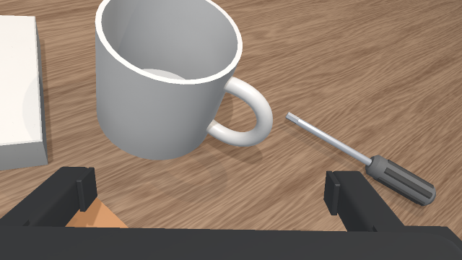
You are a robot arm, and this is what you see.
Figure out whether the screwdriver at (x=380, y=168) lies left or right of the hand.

Right, no doubt.

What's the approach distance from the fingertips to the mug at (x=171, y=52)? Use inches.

About 4.9 in along the axis.

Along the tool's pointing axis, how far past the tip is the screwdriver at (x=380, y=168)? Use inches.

4.2 in.

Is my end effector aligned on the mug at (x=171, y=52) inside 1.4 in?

no

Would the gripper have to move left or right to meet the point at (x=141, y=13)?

Left, judging by the image.

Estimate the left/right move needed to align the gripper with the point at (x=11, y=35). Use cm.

About 13.2 cm to the left, I think.

